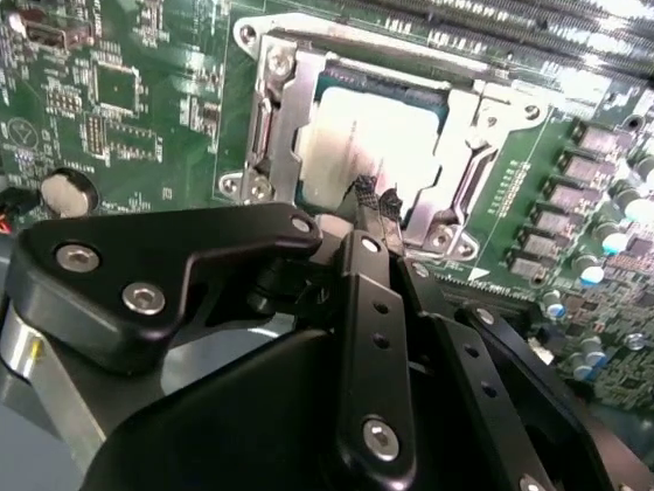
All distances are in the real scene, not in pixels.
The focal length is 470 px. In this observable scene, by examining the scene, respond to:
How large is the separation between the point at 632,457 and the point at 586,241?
10.0 cm

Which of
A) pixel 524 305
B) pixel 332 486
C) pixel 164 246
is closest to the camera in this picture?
pixel 332 486

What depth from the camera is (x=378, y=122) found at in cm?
14.8

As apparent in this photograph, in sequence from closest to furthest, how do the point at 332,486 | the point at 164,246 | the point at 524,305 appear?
1. the point at 332,486
2. the point at 164,246
3. the point at 524,305

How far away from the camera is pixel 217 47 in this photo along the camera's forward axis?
151mm

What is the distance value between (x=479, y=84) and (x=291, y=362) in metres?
0.110

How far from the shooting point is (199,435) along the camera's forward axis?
0.060 metres

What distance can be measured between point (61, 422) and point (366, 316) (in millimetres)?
52

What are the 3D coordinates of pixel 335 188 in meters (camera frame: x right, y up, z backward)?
(0.003, 0.020, -0.164)

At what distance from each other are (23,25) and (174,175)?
6.6 cm

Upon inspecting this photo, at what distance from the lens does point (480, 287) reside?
187 mm

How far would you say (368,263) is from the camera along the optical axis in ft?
0.360

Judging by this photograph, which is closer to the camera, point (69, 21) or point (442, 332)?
point (442, 332)

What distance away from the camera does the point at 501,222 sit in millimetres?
170

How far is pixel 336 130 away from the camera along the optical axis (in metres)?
0.153

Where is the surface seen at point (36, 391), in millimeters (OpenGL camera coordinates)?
(-46, -23, -73)

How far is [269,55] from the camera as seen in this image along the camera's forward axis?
0.478 ft

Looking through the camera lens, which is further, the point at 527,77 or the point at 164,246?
the point at 527,77

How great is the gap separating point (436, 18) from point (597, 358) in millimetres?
147

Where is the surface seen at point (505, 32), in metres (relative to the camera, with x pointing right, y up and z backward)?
(0.052, 0.063, -0.135)

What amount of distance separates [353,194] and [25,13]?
11.8cm

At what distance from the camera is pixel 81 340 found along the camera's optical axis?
2.70 inches

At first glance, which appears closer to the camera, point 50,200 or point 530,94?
point 530,94
